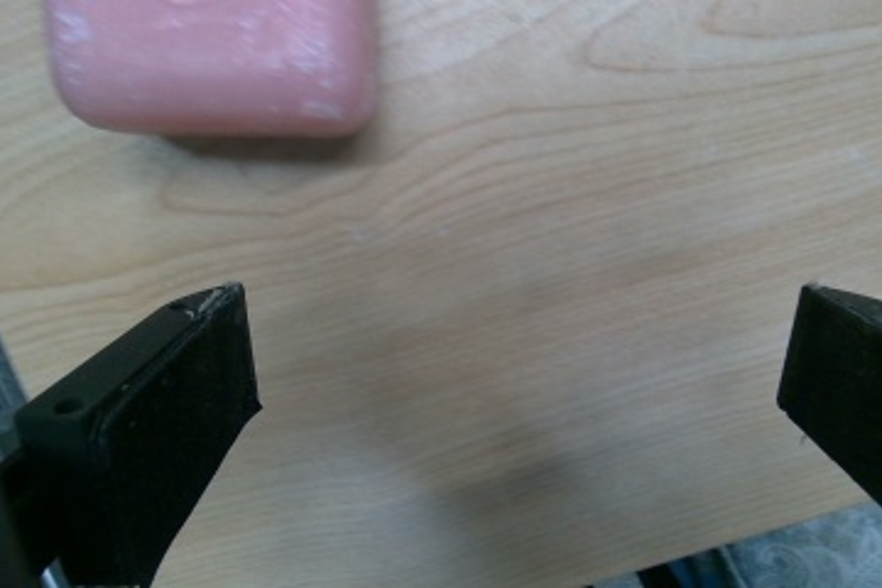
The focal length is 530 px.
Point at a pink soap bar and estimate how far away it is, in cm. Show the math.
Pixel: (170, 67)
Edges: (52, 68), (373, 68)
Apparent span = 373 - 52 = 321 px
True span ≈ 5.2 cm
Distance = focal length * true span / apparent span = 530 * 5.2 / 321 = 8.6 cm
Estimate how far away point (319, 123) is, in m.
0.09
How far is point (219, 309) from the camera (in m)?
0.08
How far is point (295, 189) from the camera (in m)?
0.12
